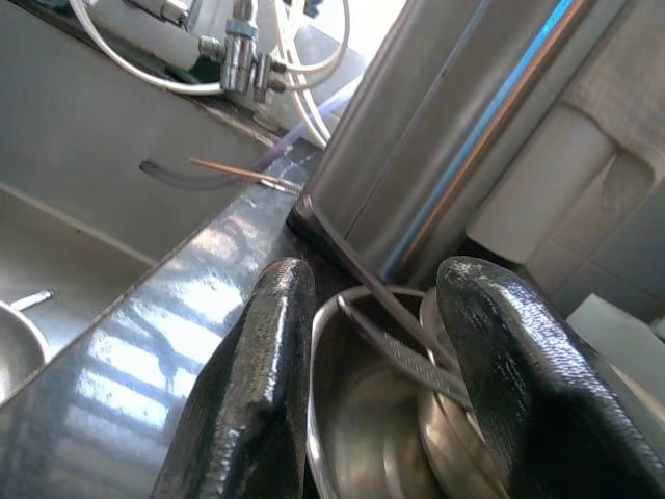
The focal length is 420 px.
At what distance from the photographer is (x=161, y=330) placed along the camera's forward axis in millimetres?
159

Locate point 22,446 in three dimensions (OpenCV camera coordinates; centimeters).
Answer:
(-7.9, 5.2, 10.5)

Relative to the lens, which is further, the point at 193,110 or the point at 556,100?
the point at 193,110

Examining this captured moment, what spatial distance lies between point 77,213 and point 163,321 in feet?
1.494

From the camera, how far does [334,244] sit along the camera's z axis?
27.9 centimetres

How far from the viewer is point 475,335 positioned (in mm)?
77

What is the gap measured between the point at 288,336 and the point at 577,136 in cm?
38.7

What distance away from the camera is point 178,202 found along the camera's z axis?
510 millimetres

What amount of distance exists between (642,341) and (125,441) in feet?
1.560

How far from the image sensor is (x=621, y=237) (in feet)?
1.818

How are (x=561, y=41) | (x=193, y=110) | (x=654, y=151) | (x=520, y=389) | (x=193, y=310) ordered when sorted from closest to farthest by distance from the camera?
(x=520, y=389), (x=193, y=310), (x=561, y=41), (x=654, y=151), (x=193, y=110)

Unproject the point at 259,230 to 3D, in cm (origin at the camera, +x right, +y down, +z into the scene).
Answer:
(-4.8, -0.9, 27.0)

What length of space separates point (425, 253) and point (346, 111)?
10.9 cm

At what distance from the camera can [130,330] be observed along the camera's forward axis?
5.96 inches

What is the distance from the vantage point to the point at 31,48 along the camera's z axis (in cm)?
46.2

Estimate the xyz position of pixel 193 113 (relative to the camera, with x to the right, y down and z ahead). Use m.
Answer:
(-0.158, -0.149, 0.471)

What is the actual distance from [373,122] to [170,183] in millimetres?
329

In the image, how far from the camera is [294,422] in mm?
62

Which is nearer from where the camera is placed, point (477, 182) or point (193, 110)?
point (477, 182)

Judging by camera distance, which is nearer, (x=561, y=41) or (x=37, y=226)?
(x=561, y=41)

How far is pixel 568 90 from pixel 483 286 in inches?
8.49

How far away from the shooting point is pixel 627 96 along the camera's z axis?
34.2cm

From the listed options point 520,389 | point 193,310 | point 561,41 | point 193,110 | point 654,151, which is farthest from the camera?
point 193,110
